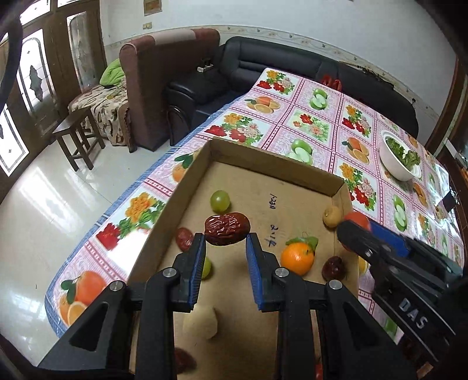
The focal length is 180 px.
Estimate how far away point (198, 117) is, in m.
1.11
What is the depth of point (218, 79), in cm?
121.4
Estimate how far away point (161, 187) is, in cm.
22.8
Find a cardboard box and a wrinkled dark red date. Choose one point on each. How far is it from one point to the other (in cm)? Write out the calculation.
Cardboard box: at (254, 176), depth ~ 24.9 cm
Wrinkled dark red date: at (228, 229), depth ~ 11.7 cm
Gap across the image ~ 6.0 cm
Depth gap = 24.9 - 11.7 = 13.2 cm
Straight-line distance = sqrt(gap across the image**2 + depth gap**2) = sqrt(6.0**2 + 13.2**2) = 14.5 cm
